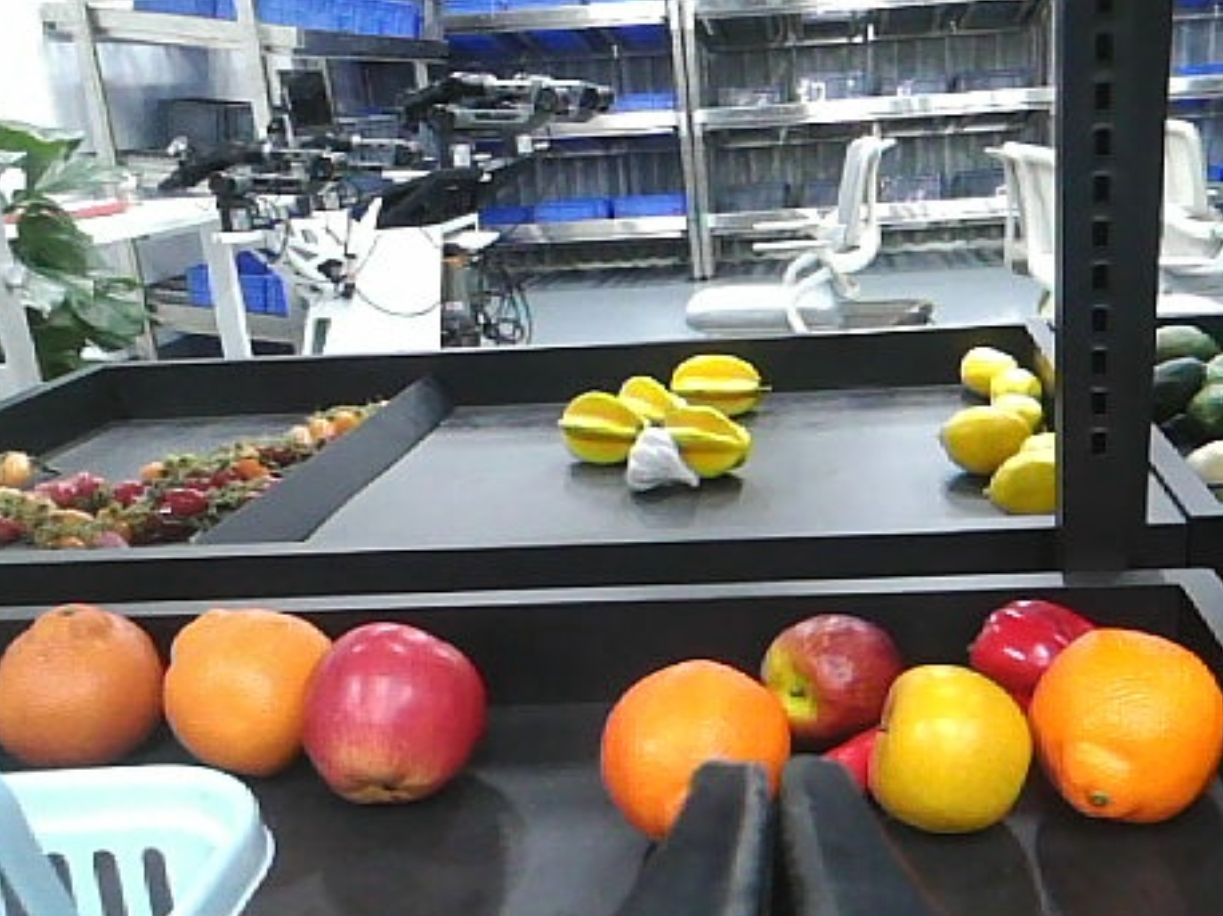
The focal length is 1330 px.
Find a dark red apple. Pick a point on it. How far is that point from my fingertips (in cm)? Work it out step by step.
Where the fingertips would meet: pixel (776, 859), depth ≈ 12.0 cm
Dark red apple: pixel (396, 703), depth ≈ 67.8 cm
Ahead = object depth - fingertip depth = 67.8 - 12.0 = 55.8 cm
Right of the fingertips ≈ -19.3 cm
Down from the fingertips ≈ 5.9 cm
Total distance = √(ahead² + right² + down²) = √(55.8² + (-19.3)² + 5.9²) = 59.3 cm
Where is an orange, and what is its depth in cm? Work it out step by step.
Pixel: (695, 714)
Edge pixels: (605, 777), (778, 701)
Apparent size = √((778 - 605)² + (777 - 701)²) = 189 px
Real size ≈ 9.1 cm
Depth = focal length × real size / apparent size = 1330 × 9.1 / 189 = 64.0 cm
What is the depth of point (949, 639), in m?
0.787
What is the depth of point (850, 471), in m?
1.230
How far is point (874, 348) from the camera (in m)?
1.518
